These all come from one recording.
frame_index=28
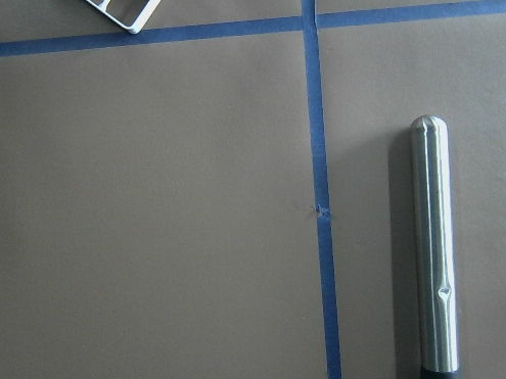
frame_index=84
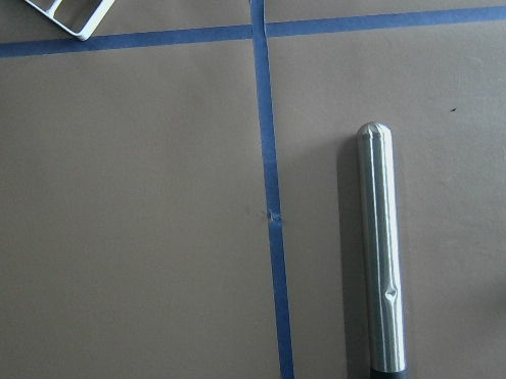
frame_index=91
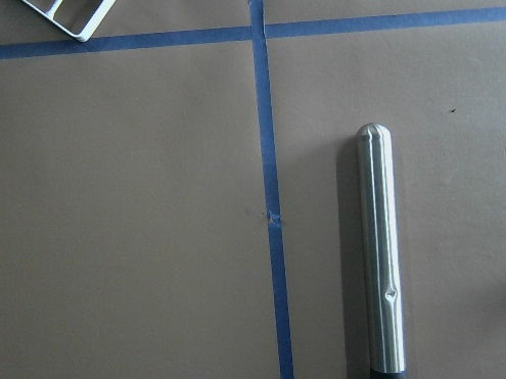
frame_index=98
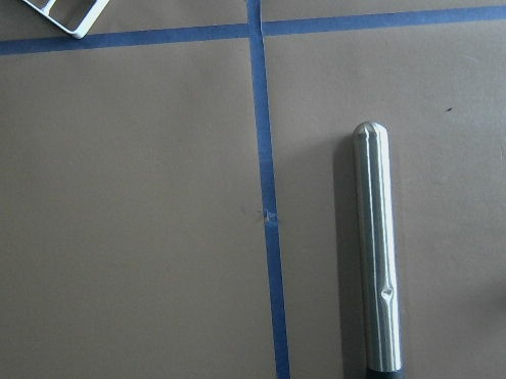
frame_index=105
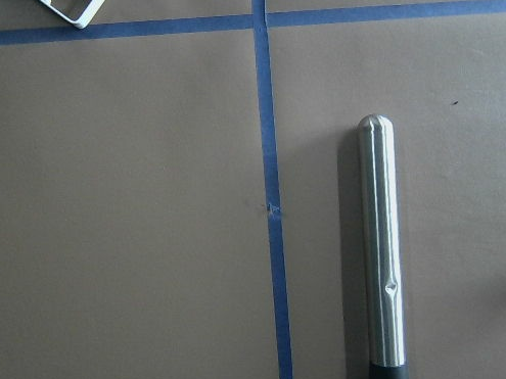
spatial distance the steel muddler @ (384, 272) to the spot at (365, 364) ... 7.6 cm
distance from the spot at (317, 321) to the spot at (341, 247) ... 5.6 cm
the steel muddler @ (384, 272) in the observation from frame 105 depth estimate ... 33.0 cm
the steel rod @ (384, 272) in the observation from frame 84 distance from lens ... 33.3 cm
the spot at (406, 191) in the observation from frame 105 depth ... 34.6 cm
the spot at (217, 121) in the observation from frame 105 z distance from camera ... 33.5 cm
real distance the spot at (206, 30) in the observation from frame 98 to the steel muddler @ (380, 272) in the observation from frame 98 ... 20.9 cm
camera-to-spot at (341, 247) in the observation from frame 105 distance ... 34.6 cm
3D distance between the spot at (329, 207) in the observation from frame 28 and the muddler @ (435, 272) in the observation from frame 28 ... 8.2 cm
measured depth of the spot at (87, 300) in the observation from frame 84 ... 34.1 cm
